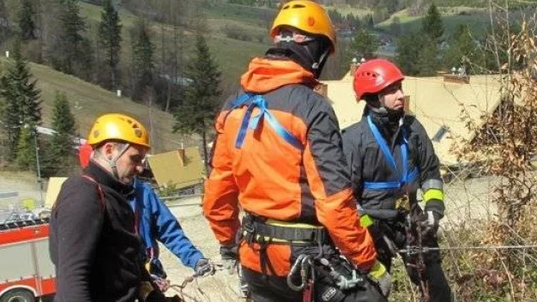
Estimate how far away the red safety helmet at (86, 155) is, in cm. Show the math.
Edge pixels: (87, 141), (81, 167)
Real size ≈ 18.4 cm
Size in the image = √((87 − 81)² + (167 − 141)²) = 27 px
Focal length ≈ 650 px
Depth = focal length × real size ÷ size in the image = 650 × 18.4 ÷ 27 = 443.0 cm
